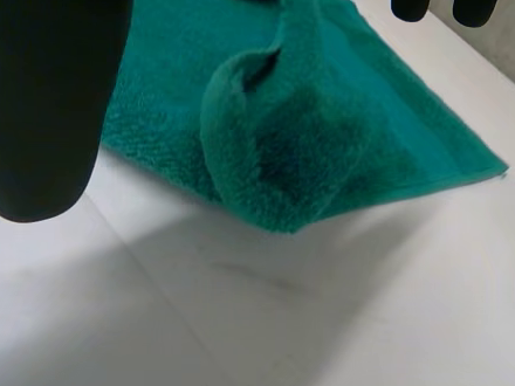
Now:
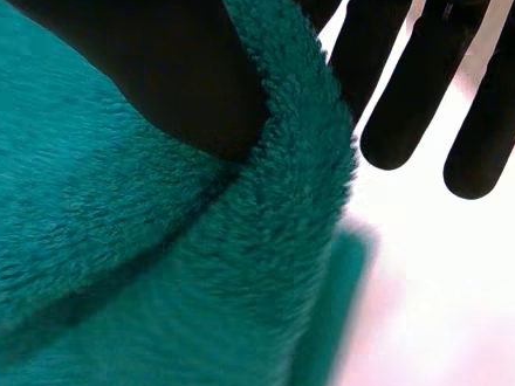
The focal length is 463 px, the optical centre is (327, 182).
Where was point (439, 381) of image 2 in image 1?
[503, 275]
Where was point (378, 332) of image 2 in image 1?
[434, 230]
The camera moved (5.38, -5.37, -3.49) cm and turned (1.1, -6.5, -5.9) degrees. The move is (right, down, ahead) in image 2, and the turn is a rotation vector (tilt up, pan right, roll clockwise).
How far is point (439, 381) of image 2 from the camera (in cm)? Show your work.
Match in image 1: (503, 275)
Lens distortion: small
Without the rotation = (503, 275) rotated by (-1.1, 6.5, 5.9) degrees = (555, 311)
Parallax in x = 555 - 439 = 116 px
Pixels from centre = 555 - 327 = 228 px
Depth = (focal length * move right - pixels from centre * move ahead) / parallax = (463 * 5.38 - 228 * (-3.49)) / 116 = (2490.94 - (-795.72)) / 116 = 3286.66 / 116 = 28.3 cm
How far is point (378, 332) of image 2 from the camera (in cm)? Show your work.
Match in image 1: (434, 230)
Lens distortion: small
Without the rotation = (434, 230) rotated by (-1.1, 6.5, 5.9) degrees = (485, 255)
Parallax in x = 485 - 378 = 107 px
Pixels from centre = 485 - 327 = 158 px
Depth = (focal length * move right - pixels from centre * move ahead) / parallax = (463 * 5.38 - 158 * (-3.49)) / 107 = (2490.94 - (-551.42)) / 107 = 3042.36 / 107 = 28.4 cm
